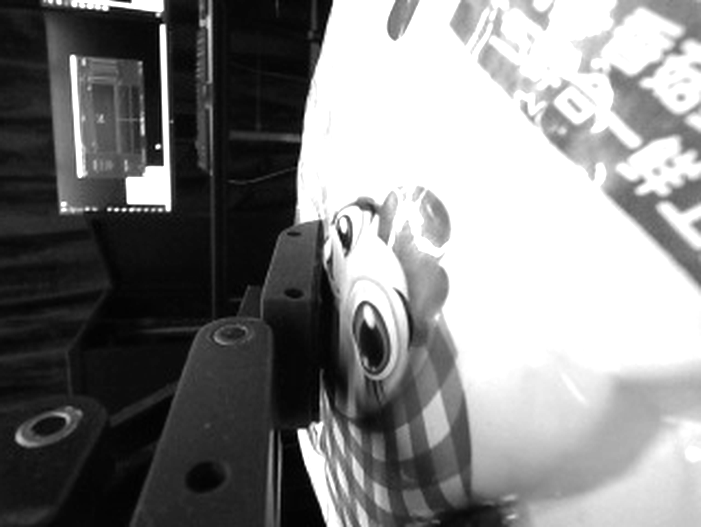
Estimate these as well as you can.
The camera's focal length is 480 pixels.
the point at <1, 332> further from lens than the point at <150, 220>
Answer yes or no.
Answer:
Yes
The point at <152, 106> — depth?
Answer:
1.63 m
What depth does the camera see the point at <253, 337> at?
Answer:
0.08 m
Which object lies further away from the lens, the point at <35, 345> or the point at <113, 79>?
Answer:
The point at <35, 345>
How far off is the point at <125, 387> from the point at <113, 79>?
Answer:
1.04 m
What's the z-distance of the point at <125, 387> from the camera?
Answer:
1.61 m
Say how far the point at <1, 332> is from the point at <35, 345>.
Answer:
0.14 m
